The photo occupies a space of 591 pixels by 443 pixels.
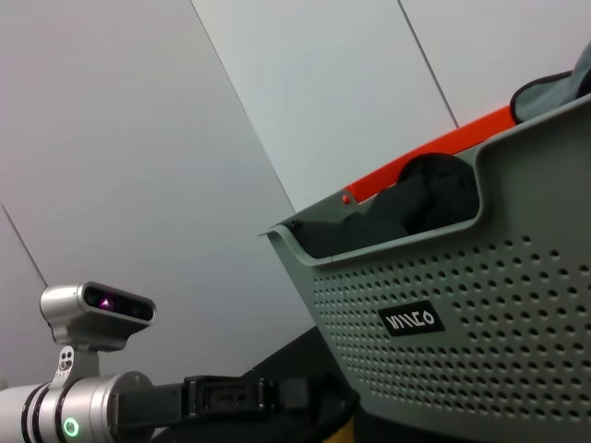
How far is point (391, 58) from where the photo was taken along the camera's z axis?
0.674 metres

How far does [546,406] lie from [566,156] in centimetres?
15.1

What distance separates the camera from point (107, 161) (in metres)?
0.817

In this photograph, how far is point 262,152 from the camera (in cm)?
96.6

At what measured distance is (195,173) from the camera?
35.03 inches

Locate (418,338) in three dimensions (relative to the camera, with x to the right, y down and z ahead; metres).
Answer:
(0.080, 0.079, 0.384)

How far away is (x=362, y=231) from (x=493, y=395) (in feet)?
0.466

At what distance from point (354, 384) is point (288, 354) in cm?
36.8

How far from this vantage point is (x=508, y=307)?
1.028ft

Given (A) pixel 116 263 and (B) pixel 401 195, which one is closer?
(B) pixel 401 195

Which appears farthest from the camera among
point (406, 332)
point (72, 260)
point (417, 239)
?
point (72, 260)

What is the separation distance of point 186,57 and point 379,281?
0.662 metres

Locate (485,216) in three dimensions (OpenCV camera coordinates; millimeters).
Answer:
(96, -3, 293)

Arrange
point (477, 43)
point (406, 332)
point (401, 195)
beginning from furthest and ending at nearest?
point (477, 43) > point (401, 195) > point (406, 332)

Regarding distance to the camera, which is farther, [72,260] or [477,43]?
[72,260]

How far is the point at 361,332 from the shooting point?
1.454 ft

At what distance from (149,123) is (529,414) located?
0.697 metres

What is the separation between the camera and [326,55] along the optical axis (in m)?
0.756

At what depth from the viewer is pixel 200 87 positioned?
0.925 m

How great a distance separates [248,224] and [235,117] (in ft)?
0.608

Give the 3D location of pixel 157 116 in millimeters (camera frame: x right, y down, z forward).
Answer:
(-224, -165, 874)

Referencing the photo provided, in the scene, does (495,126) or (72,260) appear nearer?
(495,126)

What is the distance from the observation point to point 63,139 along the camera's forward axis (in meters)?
0.790
